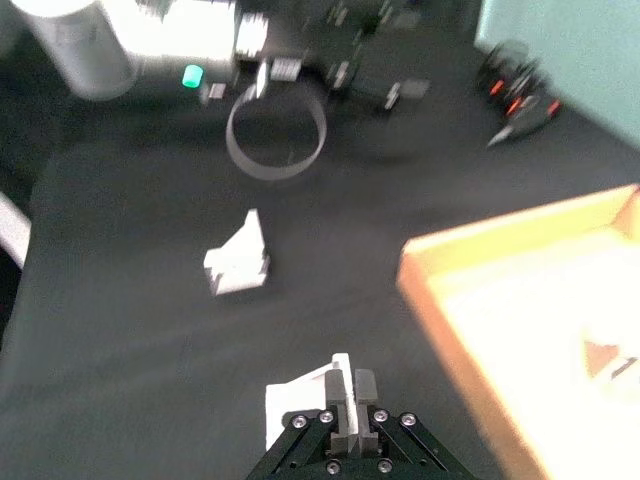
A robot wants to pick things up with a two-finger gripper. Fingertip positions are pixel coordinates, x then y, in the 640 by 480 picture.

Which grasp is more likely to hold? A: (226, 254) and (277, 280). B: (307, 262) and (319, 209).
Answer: A

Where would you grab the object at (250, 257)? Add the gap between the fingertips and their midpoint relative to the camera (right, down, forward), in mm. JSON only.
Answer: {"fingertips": [[219, 245], [287, 290]], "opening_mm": 70, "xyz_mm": [-51, 19, 295]}

